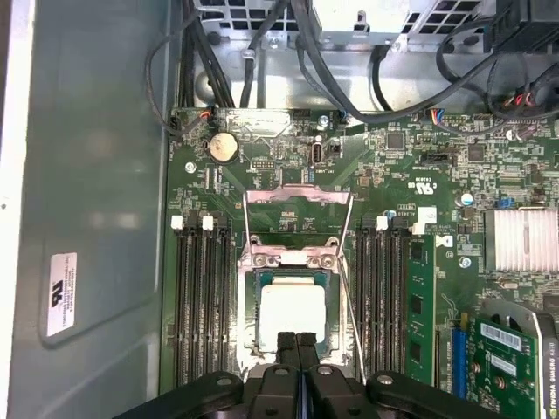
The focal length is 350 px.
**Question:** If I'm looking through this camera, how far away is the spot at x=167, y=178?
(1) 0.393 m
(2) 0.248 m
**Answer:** 2

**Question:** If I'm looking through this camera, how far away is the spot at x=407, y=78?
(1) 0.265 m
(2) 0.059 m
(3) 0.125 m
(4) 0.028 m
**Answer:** 1

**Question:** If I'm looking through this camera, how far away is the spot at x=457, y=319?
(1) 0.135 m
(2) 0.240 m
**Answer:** 2

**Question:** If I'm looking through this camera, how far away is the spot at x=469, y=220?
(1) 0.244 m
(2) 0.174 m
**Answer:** 1

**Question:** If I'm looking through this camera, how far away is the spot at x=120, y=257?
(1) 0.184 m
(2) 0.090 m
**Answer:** 1

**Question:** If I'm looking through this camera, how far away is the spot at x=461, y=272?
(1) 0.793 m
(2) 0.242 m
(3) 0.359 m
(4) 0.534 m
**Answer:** 2

